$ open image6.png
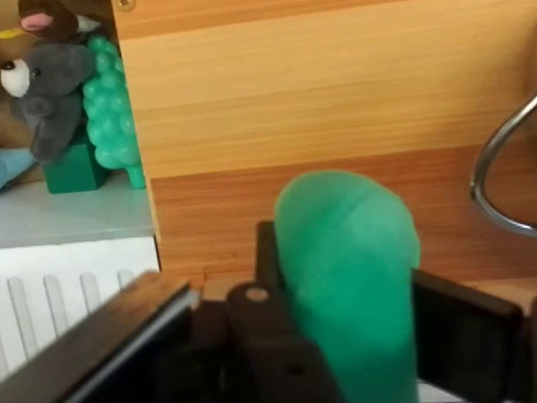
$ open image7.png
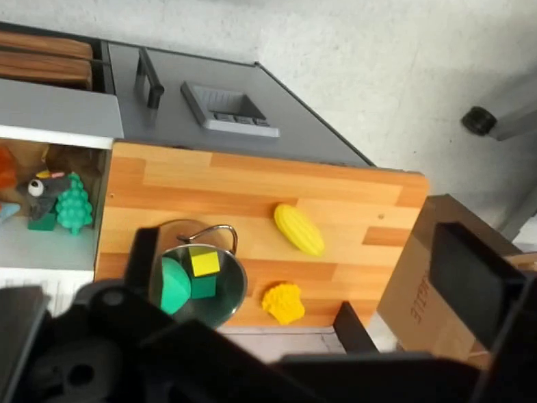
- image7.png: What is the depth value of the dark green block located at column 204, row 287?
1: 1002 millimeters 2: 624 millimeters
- 2
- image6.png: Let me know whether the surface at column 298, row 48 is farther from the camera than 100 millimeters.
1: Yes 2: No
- 1
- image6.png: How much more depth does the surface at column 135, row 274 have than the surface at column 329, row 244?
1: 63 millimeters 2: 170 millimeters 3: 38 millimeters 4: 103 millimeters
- 2
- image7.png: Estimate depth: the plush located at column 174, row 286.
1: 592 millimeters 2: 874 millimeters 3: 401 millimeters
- 1
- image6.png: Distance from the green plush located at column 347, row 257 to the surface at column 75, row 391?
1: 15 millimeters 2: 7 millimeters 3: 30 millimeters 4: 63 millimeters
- 4
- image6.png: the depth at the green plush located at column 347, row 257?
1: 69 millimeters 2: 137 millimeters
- 2
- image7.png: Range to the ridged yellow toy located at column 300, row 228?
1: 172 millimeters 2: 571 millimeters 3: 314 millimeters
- 2
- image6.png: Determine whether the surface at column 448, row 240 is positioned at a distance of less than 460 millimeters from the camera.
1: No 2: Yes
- 2
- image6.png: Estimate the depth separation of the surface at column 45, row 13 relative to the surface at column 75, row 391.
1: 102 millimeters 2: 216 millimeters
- 2
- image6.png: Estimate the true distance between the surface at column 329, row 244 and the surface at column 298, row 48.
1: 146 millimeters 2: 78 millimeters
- 1
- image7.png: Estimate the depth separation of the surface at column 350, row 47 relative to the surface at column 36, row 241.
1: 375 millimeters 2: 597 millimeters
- 2
